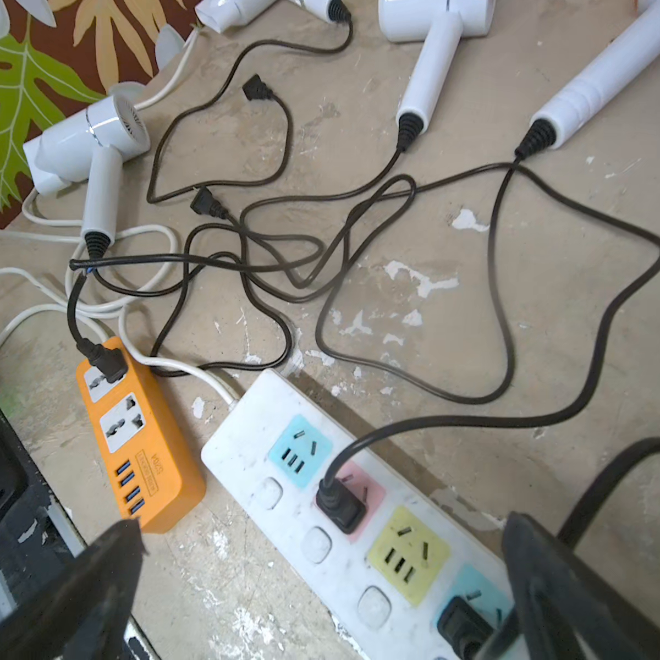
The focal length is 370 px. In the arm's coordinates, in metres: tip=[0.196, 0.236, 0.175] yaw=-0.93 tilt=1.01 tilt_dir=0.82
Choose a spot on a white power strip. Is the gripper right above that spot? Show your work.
White power strip: pixel (386, 576)
Spot straight below the gripper: (386, 551)
Gap right in the image ≈ -0.001 m
Gap up in the image ≈ -0.012 m
Image right, in the arm's axes = (cos(yaw), sin(yaw)) = (cos(-0.93), sin(-0.93)) = (0.598, -0.802)
Image up, in the arm's axes = (-sin(yaw), cos(yaw)) = (0.802, 0.598)
Move = gap right × image right + gap up × image up = -0.001 × (0.598, -0.802) + (-0.012) × (0.802, 0.598) = (-0.010, -0.006) m
Target = tip + move = (0.196, 0.236) + (-0.010, -0.006) = (0.186, 0.230) m
Length of the move = √((-0.010)² + (-0.006)²) = 0.012 m
Lined up (within 0.02 m)? 0.012 < 0.02, so yes
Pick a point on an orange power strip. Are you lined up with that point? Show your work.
Orange power strip: pixel (152, 466)
Spot straight below the gripper: (386, 551)
Gap right in the image ≈ -0.164 m
Gap up in the image ≈ 0.049 m
Image right, in the arm's axes = (cos(yaw), sin(yaw)) = (cos(-0.93), sin(-0.93)) = (0.598, -0.802)
Image up, in the arm's axes = (-sin(yaw), cos(yaw)) = (0.802, 0.598)
Move = gap right × image right + gap up × image up = -0.164 × (0.598, -0.802) + 0.049 × (0.802, 0.598) = (-0.059, 0.161) m
Target = tip + move = (0.196, 0.236) + (-0.059, 0.161) = (0.137, 0.397) m
Length of the move = √((-0.059)² + 0.161²) = 0.171 m
Lined up (within 0.02 m)? 0.171 ≥ 0.02, so no
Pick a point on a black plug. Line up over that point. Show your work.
Black plug: pixel (335, 498)
Spot straight below the gripper: (386, 551)
Gap right in the image ≈ -0.025 m
Gap up in the image ≈ 0.024 m
Image right, in the arm's axes = (cos(yaw), sin(yaw)) = (cos(-0.93), sin(-0.93)) = (0.598, -0.802)
Image up, in the arm's axes = (-sin(yaw), cos(yaw)) = (0.802, 0.598)
Move = gap right × image right + gap up × image up = -0.025 × (0.598, -0.802) + 0.024 × (0.802, 0.598) = (0.004, 0.034) m
Target = tip + move = (0.196, 0.236) + (0.004, 0.034) = (0.200, 0.270) m
Length of the move = √(0.004² + 0.034²) = 0.034 m
Lined up to begin with (within 0.02 m)? 0.034 ≥ 0.02, so no
